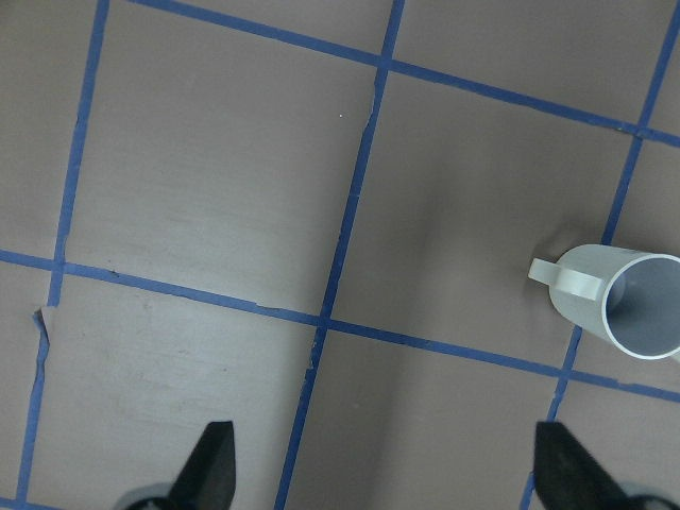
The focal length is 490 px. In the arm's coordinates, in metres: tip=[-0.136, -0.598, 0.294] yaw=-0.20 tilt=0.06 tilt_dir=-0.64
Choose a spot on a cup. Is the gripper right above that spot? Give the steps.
Cup: at (619, 292)
Going straight down, the gripper lands at: (338, 277)
Offset right in the image ≈ 0.266 m
Offset up in the image ≈ -0.019 m
Image right, in the arm's axes = (cos(yaw), sin(yaw)) = (cos(-0.20), sin(-0.20)) = (0.980, -0.199)
Image up, in the arm's axes = (-sin(yaw), cos(yaw)) = (0.199, 0.980)
Move = offset right * image right + offset up * image up = 0.266 * (0.980, -0.199) + (-0.019) * (0.199, 0.980) = (0.257, -0.072) m
Goal = tip + move = (-0.136, -0.598) + (0.257, -0.072) = (0.121, -0.670) m
Length of the move = sqrt(0.257^2 + (-0.072)^2) = 0.267 m
Lined up (within 0.02 m)? 0.267 >= 0.02, so no
